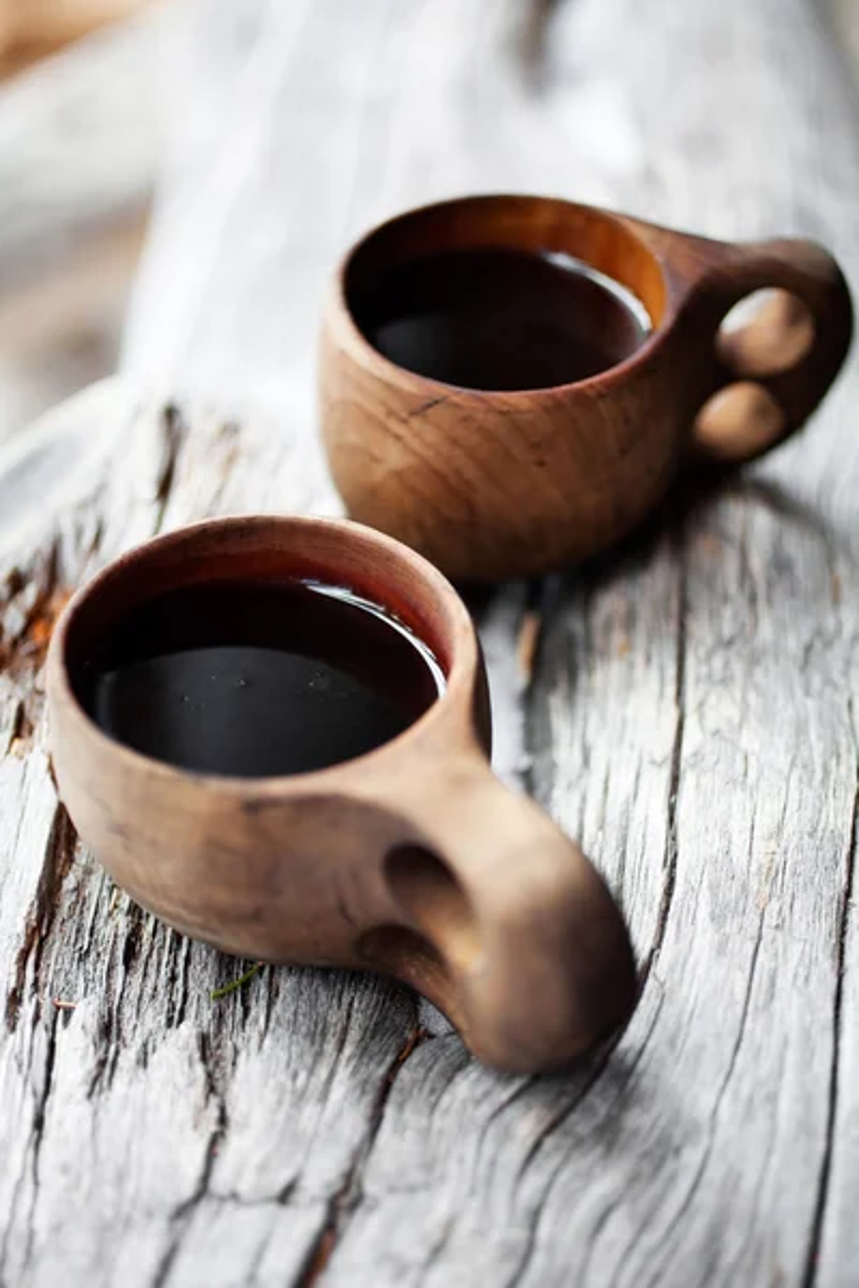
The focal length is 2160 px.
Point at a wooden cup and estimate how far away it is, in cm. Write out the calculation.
Location: (353, 823)
Endpoints: (74, 599), (615, 1025)
Size in pixels = √((615 − 74)² + (1025 − 599)²) = 689 px
Physical size ≈ 11.4 cm
Depth = focal length × physical size / size in pixels = 2160 × 11.4 / 689 = 35.7 cm
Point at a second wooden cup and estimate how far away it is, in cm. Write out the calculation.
Location: (540, 406)
Endpoints: (325, 415), (849, 316)
Size in pixels = √((849 − 325)² + (415 − 316)²) = 533 px
Physical size ≈ 11.5 cm
Depth = focal length × physical size / size in pixels = 2160 × 11.5 / 533 = 46.6 cm
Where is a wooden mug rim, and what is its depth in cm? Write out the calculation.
Location: (340, 537)
Endpoints: (56, 627), (477, 649)
Size in pixels = √((477 − 56)² + (649 − 627)²) = 422 px
Physical size ≈ 7.6 cm
Depth = focal length × physical size / size in pixels = 2160 × 7.6 / 422 = 38.9 cm
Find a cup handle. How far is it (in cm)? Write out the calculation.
Location: (503, 924)
Endpoints: (421, 776), (578, 1052)
Size in pixels = √((578 − 421)² + (1052 − 776)²) = 318 px
Physical size ≈ 5.1 cm
Depth = focal length × physical size / size in pixels = 2160 × 5.1 / 318 = 34.6 cm
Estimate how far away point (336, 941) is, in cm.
37.2
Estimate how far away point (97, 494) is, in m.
0.500
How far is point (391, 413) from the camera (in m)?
0.441
